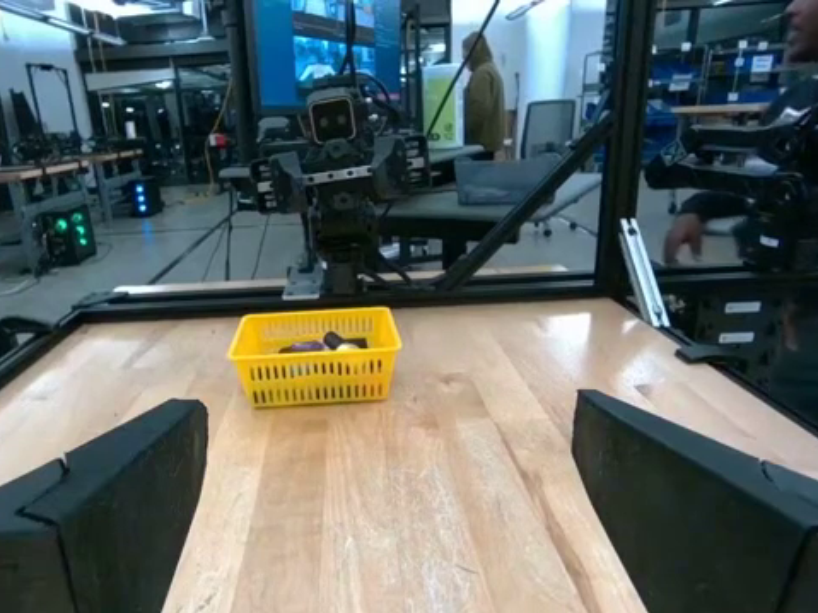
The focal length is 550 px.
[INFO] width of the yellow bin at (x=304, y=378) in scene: 5.5 inches
